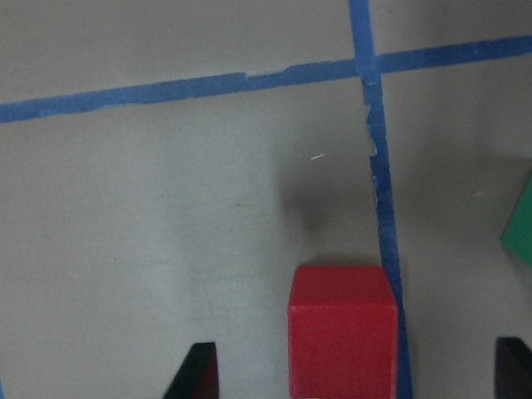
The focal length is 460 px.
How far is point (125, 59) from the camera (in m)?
0.232
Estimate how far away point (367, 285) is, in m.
0.223
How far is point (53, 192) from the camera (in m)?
0.245
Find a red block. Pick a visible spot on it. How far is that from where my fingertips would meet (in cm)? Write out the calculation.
Where the fingertips would meet: at (352, 350), depth ~ 16.0 cm
Red block: at (341, 307), depth ~ 20.4 cm
Forward = object depth - fingertip depth = 20.4 - 16.0 = 4.4 cm
Right of the fingertips ~ -0.2 cm
Down from the fingertips ~ -0.4 cm
Straight-line distance = sqrt(forward**2 + right**2 + down**2) = sqrt(4.4**2 + (-0.2)**2 + (-0.4)**2) = 4.4 cm
